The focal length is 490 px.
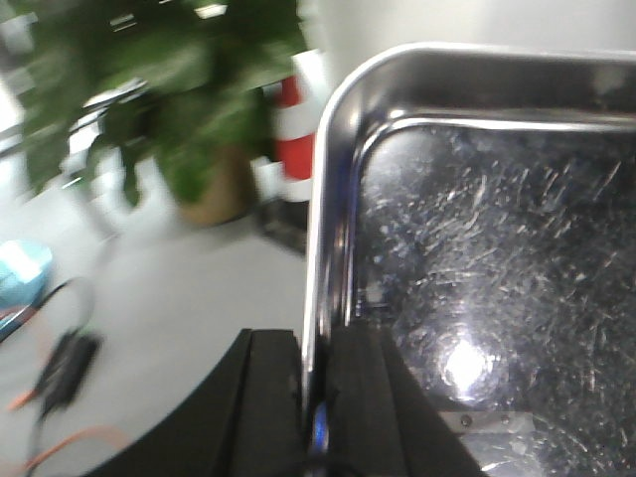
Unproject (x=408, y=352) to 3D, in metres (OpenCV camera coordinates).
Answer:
(0.030, 0.040, 0.142)

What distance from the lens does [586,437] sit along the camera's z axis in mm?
139

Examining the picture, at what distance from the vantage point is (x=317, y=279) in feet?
0.410

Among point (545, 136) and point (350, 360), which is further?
point (545, 136)

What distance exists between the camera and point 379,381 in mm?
85

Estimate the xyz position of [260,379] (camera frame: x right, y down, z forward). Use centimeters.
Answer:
(-0.8, 3.0, 9.0)

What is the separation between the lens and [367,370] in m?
0.089

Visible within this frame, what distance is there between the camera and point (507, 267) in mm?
150

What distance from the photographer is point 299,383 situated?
9.2 centimetres

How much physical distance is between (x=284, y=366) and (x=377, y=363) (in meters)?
0.018

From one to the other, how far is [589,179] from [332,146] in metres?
0.086

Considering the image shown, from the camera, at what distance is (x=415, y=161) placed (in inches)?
6.25

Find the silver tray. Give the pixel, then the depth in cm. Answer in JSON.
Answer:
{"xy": [498, 248], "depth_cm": 15.2}

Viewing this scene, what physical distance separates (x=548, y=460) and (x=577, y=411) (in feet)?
0.054

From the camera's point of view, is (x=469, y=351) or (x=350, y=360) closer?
(x=350, y=360)

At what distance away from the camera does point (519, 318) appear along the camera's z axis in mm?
146
